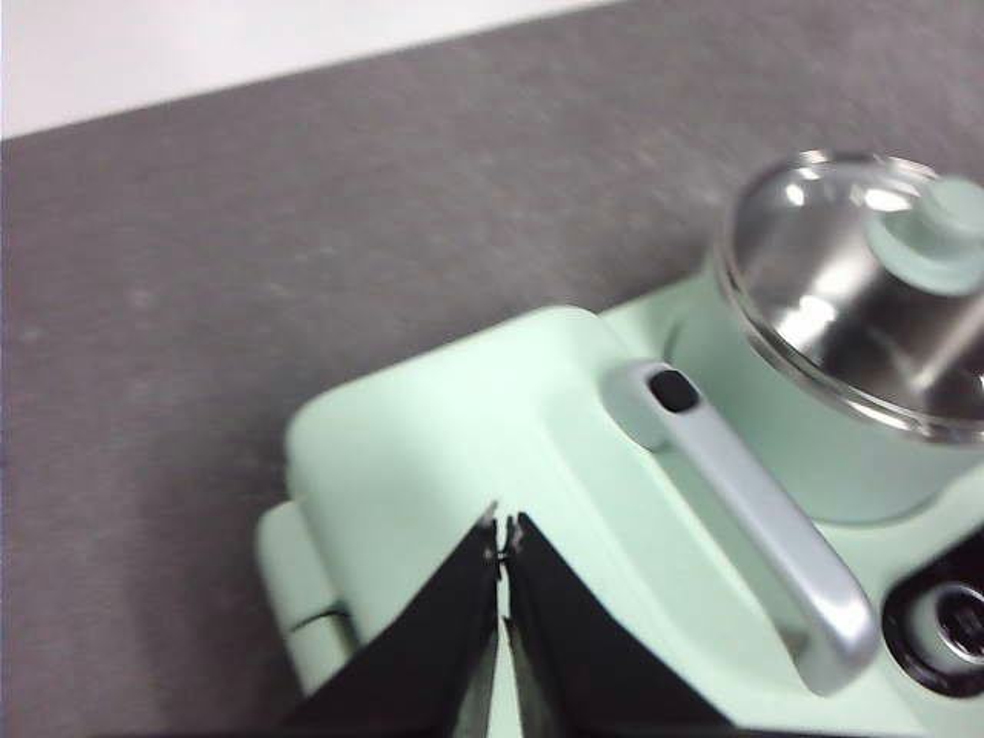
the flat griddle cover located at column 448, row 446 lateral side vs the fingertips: left
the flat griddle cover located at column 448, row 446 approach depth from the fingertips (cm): 16
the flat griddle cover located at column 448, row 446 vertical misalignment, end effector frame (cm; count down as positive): 7
